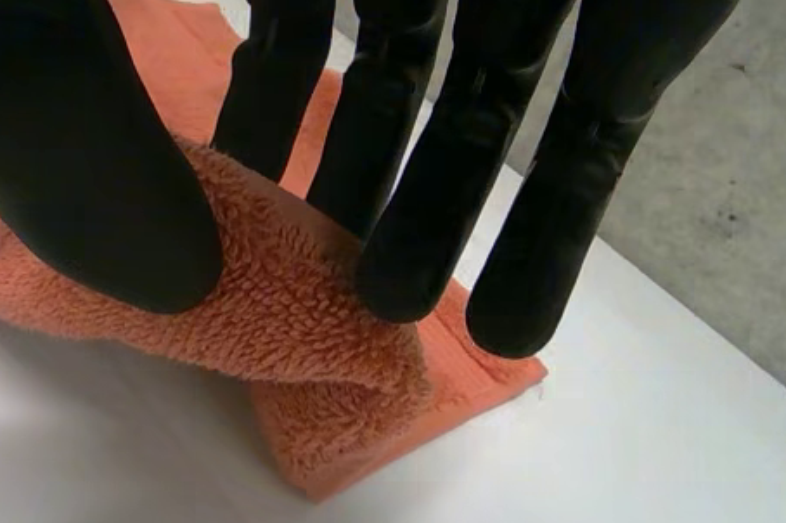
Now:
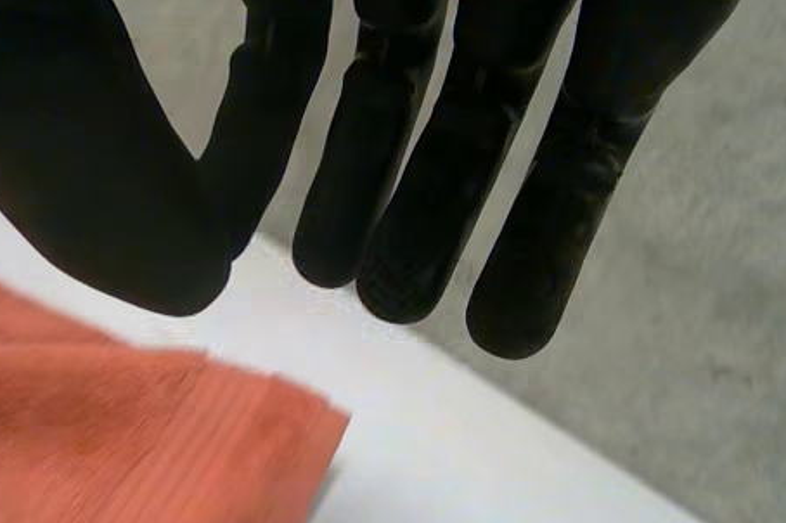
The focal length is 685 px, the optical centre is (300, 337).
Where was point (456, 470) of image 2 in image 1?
[711, 415]
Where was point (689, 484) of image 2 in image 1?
out of view
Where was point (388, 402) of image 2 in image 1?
[642, 339]
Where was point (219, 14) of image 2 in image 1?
out of view
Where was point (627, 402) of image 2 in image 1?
out of view
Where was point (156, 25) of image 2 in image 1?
out of view
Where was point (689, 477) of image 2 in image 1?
out of view
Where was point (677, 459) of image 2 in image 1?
out of view
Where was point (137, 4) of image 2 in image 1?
out of view
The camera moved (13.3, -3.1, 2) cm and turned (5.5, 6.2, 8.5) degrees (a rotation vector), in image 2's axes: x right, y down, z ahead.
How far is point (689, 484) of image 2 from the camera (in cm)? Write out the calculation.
Match in image 1: out of view, so can't triangulate
Depth by eye ~ 53.1 cm
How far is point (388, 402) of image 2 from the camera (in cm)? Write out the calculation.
Match in image 1: (642, 339)
Lens distortion: small
Without the rotation = (642, 339) rotated by (-5.5, -6.2, -8.5) degrees = (556, 360)
Disparity in x = 556 - 388 = 168 px
Pixels from centre = 556 - 300 = 256 px
Depth = (focal length * move right - pixels from centre * move ahead) / disparity = (685 * 13.3 - 256 * 2) / 168 = (9110.5 - 512) / 168 = 8598.5 / 168 = 51.2 cm
